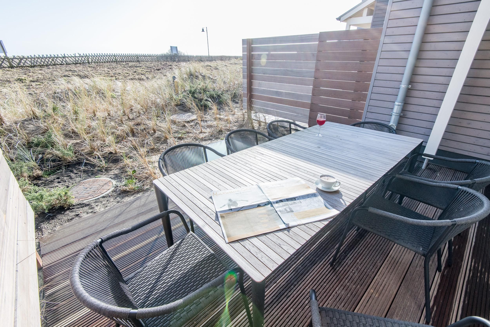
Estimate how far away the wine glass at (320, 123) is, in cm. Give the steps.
Endpoints: (321, 113), (319, 136)
True size ≈ 22.6 cm
Size in the image = √((321 − 319)² + (136 − 113)²) = 23 px
Focal length ≈ 210 px
Depth = focal length × true size / size in the image = 210 × 22.6 / 23 = 206.3 cm
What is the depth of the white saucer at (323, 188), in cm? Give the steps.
Endpoints: (314, 183), (340, 186)
True size ≈ 15.5 cm
Size in the image = √((340 − 314)² + (186 − 183)²) = 26 px
Depth = focal length × true size / size in the image = 210 × 15.5 / 26 = 125.2 cm
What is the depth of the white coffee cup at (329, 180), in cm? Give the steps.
Endpoints: (319, 181), (339, 181)
True size ≈ 12.0 cm
Size in the image = 339 − 319 = 20 px
Depth = focal length × true size / size in the image = 210 × 12.0 / 20 = 126.0 cm
